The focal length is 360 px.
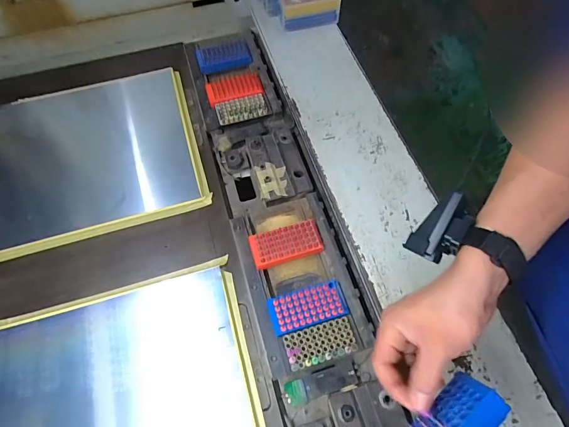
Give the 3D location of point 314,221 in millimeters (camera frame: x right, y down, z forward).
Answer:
(50, 13, 610)

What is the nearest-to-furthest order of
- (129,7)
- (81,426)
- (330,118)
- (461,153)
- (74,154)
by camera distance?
(81,426) < (330,118) < (129,7) < (74,154) < (461,153)

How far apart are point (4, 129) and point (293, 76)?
0.69 m

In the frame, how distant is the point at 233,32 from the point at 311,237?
0.58 metres

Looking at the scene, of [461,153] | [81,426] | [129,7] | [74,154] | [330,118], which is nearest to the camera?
[81,426]

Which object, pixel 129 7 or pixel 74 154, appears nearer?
pixel 129 7

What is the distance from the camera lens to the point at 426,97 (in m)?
1.81

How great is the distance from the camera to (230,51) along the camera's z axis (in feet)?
2.62

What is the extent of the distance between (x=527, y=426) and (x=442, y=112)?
1.60 m

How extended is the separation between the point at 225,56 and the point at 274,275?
503 mm

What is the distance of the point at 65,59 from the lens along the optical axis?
879 mm

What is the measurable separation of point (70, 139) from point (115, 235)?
500mm

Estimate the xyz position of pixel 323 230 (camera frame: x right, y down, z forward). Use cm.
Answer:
(6.7, 2.9, 62.1)

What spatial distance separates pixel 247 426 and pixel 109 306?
272mm

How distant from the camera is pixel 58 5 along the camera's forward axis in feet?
2.55

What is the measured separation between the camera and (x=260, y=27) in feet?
2.62

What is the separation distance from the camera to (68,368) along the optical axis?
520mm

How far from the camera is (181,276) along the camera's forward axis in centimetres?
57.7

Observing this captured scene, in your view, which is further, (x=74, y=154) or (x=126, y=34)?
(x=74, y=154)

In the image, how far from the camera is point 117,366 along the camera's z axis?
1.706 feet

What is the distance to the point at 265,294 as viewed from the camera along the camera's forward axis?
1.909 feet

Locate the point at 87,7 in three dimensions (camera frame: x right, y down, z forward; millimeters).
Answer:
(-449, -469, 824)
